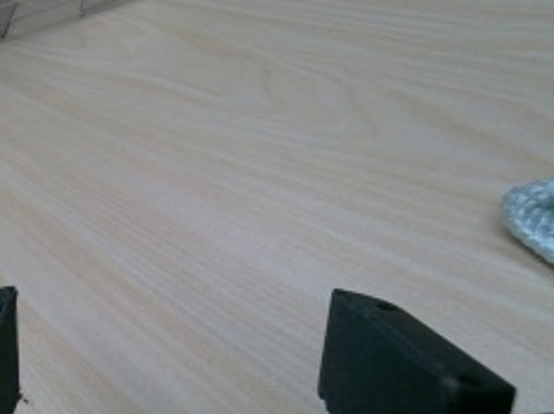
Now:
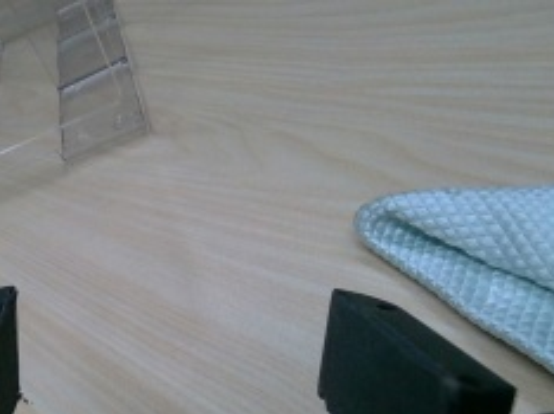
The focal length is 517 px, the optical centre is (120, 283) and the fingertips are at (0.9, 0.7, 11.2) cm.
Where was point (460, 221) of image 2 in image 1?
out of view
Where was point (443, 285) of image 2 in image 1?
out of view
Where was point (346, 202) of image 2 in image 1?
[484, 180]
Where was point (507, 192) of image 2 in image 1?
out of view
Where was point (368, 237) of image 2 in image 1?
[518, 226]
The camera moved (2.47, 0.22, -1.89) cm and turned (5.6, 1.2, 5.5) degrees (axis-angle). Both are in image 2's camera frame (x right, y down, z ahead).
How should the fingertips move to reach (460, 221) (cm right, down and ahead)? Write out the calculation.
Same point in image 1: out of view, so can't triangulate
Depth by eye ≈ 13.8 cm
Right of the camera = (x − centre x) × depth ÷ focal length = (460 − 120) × 13.8 ÷ 517 = 9.1 cm
Down from the camera = (y − centre y) × depth ÷ focal length = (221 − 283) × 13.8 ÷ 517 = -1.7 cm
From the fingertips = (right, down, depth) − fingertips = (9.1, -1.7, 13.8) − (0.9, 0.7, 11.2) = (8.2, -2.4, 2.6) cm
Between the fingers? no
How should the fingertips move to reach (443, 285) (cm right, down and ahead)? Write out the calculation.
Same point in image 1: out of view, so can't triangulate
Depth by eye ≈ 13.8 cm
Right of the camera = (x − centre x) × depth ÷ focal length = (443 − 120) × 13.8 ÷ 517 = 8.6 cm
Down from the camera = (y − centre y) × depth ÷ focal length = (285 − 283) × 13.8 ÷ 517 = 0.1 cm
From the fingertips = (right, down, depth) − fingertips = (8.6, 0.1, 13.8) − (0.9, 0.7, 11.2) = (7.7, -0.6, 2.6) cm
Between the fingers? no
